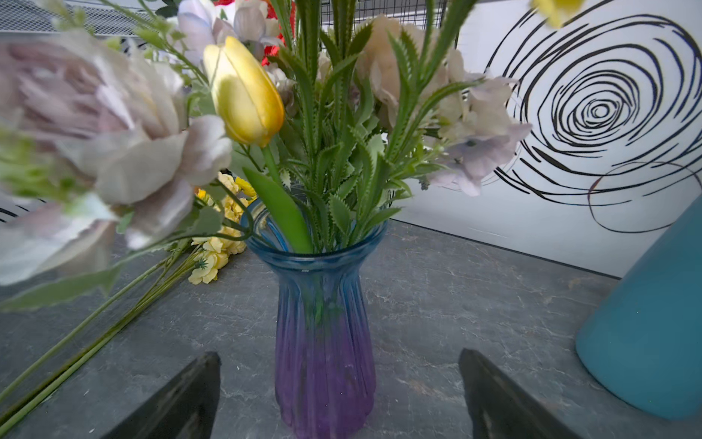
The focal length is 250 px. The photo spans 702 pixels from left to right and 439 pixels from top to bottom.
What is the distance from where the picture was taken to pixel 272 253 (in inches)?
5.49

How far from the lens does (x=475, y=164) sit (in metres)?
0.160

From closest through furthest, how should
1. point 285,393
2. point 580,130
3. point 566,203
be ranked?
point 285,393 → point 580,130 → point 566,203

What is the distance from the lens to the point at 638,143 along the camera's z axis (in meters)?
0.398

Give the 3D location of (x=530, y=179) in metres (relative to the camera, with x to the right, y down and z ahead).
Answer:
(0.330, -0.068, 0.480)

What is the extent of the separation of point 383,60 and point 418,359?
0.316 metres

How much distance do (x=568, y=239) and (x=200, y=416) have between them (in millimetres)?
610

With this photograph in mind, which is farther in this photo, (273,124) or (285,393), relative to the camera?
(285,393)

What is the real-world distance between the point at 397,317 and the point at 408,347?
45 mm

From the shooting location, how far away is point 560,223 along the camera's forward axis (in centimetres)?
48.4

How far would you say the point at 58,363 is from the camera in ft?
0.983

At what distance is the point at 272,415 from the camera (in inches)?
10.43

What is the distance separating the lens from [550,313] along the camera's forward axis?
38.2cm

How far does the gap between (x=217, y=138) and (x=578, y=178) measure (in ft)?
1.857

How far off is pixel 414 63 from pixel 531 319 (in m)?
0.405

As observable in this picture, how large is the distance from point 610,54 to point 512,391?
0.514 m

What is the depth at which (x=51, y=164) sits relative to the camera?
6.0 cm

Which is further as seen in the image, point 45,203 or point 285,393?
point 285,393

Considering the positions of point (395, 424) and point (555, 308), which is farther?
point (555, 308)

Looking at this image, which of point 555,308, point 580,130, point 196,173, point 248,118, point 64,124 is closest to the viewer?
point 64,124

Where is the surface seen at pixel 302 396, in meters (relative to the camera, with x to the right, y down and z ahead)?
(-0.042, 0.141, 0.212)

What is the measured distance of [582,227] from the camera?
470 millimetres

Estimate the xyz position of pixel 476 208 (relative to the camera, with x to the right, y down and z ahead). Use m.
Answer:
(0.264, -0.023, 0.542)
